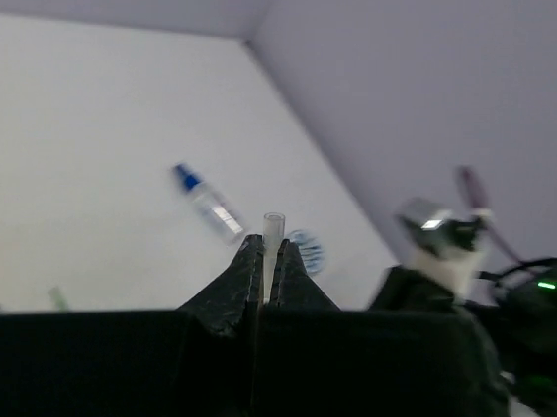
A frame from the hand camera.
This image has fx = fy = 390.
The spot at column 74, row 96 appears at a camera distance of 21 inches.
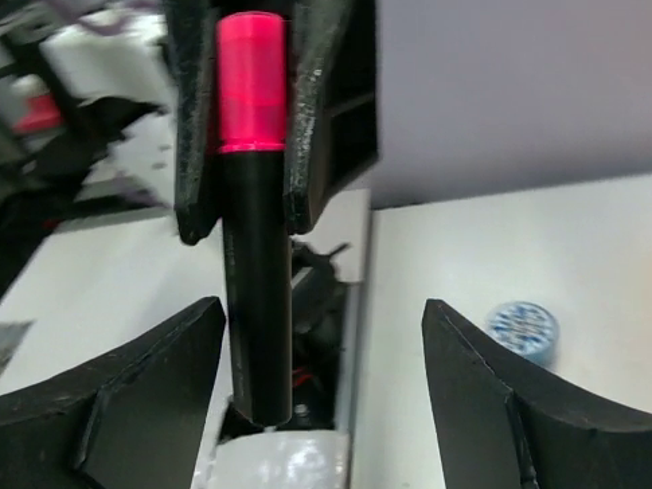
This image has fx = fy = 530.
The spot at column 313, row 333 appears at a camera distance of 22 inches.
